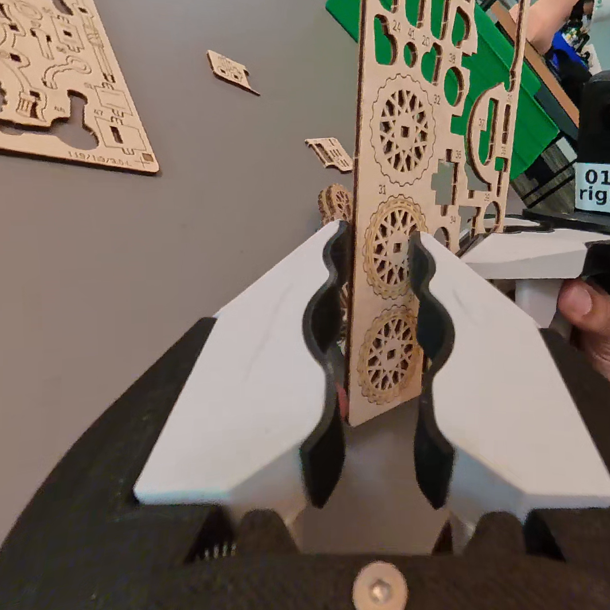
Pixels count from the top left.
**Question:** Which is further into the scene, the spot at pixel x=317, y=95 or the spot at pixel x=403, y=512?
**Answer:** the spot at pixel x=317, y=95

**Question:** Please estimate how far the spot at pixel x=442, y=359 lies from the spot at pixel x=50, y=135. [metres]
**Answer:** 0.176 meters

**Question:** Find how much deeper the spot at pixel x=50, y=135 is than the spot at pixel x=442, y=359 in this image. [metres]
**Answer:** 0.100 meters

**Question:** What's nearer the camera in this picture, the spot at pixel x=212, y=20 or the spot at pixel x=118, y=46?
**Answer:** the spot at pixel x=118, y=46

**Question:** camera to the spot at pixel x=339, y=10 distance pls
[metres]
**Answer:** 0.469 meters

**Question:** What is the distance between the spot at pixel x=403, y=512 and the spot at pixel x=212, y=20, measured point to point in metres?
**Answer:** 0.319 meters

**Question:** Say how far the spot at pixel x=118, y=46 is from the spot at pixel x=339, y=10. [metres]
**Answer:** 0.318 meters

